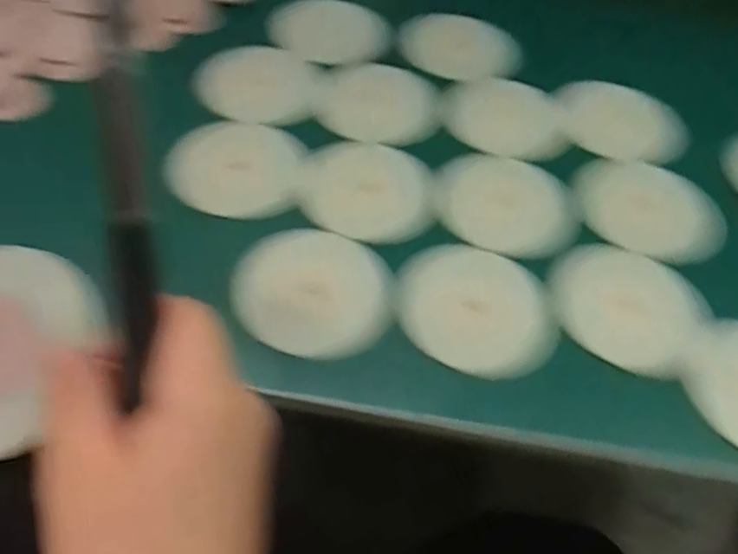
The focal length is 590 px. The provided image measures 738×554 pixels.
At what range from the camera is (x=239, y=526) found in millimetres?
196

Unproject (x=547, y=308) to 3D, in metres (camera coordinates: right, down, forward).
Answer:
(0.109, 0.019, 0.356)

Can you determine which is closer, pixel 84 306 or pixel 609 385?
pixel 84 306

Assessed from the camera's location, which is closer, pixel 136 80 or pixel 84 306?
pixel 84 306

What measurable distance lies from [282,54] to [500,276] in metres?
0.262

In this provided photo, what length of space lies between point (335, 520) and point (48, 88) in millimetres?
396

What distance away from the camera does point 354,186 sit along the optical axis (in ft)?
1.297

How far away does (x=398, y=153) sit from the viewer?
419 mm

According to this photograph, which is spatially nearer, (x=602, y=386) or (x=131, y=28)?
(x=602, y=386)

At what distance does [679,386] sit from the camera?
33.6 centimetres

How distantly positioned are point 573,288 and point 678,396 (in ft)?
0.277

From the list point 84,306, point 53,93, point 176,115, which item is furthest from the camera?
point 176,115

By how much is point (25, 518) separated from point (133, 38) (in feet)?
1.292

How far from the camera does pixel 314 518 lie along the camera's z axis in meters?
0.437

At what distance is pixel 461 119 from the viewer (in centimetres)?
45.8

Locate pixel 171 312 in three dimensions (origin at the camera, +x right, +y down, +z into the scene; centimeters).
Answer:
(-7.5, 1.4, 22.3)

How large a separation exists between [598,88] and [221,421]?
15.59 inches

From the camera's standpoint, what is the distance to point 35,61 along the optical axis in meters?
0.445

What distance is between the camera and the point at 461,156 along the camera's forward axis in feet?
1.387

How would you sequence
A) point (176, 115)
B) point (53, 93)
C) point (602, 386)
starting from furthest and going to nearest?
point (176, 115) → point (53, 93) → point (602, 386)

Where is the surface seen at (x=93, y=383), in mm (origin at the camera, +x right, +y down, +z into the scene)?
(-111, 43, 236)

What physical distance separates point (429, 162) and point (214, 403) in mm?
271

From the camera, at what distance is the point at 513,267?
369mm
